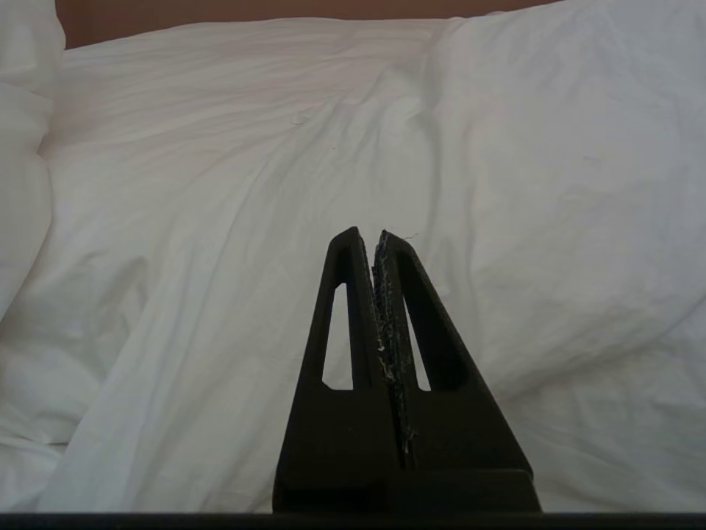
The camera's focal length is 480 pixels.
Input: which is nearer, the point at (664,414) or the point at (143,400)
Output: point at (143,400)
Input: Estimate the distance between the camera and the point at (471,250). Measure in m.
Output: 0.317
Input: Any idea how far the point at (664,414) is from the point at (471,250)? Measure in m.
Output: 0.197
